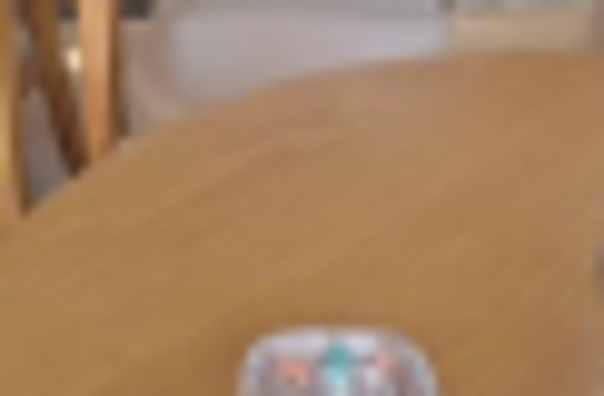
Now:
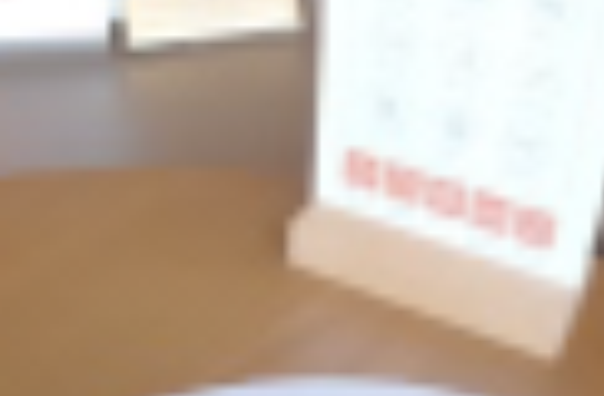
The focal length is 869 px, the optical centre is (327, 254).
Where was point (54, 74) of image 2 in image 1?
[394, 16]
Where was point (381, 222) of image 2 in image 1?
out of view
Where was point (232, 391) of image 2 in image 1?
out of view
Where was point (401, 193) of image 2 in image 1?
out of view
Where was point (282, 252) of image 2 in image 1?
out of view
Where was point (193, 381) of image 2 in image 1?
out of view
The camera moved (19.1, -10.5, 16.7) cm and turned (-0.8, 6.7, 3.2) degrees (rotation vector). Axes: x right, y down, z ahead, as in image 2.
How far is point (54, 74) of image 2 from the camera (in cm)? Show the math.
In image 1: (394, 16)
Lens distortion: too large to triangulate
Depth ≈ 67.1 cm
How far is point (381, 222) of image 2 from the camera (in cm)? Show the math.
In image 1: out of view, so can't triangulate
Depth ≈ 31.9 cm
